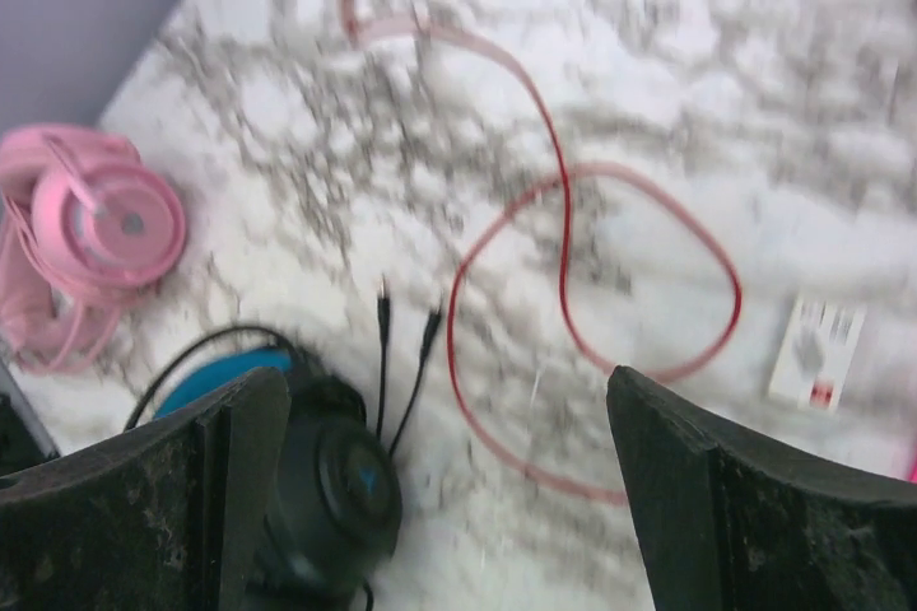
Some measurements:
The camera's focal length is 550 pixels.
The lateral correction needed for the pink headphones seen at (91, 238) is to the left.
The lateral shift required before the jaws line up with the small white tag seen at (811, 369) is 178 mm right.
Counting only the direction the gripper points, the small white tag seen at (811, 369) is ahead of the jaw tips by 70 mm.
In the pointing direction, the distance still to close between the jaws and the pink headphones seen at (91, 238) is 216 mm.
